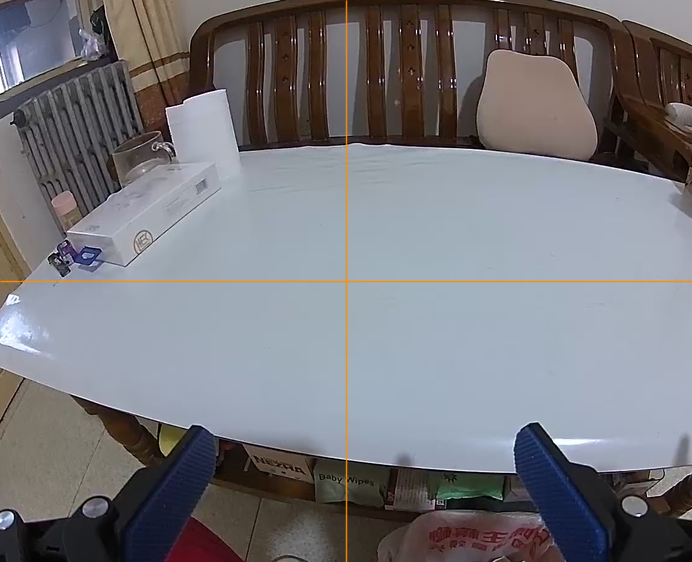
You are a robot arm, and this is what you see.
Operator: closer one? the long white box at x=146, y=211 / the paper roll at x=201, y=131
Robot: The long white box
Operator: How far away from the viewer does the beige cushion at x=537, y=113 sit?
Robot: 1008 mm
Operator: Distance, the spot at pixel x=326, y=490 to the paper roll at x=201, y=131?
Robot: 522 mm
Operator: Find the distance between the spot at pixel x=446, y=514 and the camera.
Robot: 399 mm
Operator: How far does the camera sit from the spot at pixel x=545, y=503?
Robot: 76 mm
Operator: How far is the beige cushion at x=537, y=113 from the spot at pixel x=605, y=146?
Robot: 415 mm
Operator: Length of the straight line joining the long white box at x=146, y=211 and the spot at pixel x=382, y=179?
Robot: 287 mm
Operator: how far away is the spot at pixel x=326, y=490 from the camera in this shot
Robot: 451 mm
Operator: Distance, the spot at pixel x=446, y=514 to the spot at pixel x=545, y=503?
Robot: 408 mm
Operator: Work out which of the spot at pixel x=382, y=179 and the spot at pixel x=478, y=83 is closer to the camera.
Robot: The spot at pixel x=382, y=179
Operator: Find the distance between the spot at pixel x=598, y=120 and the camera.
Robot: 1136 mm
